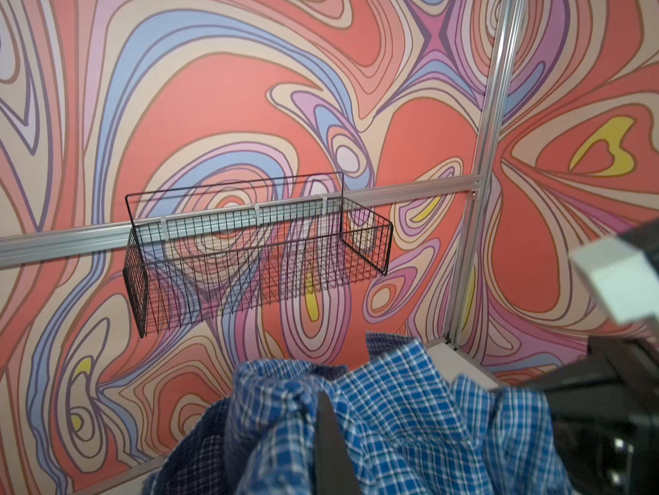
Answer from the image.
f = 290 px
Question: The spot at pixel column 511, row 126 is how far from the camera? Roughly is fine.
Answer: 70 centimeters.

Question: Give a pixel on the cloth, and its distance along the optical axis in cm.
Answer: column 405, row 418, 15 centimeters

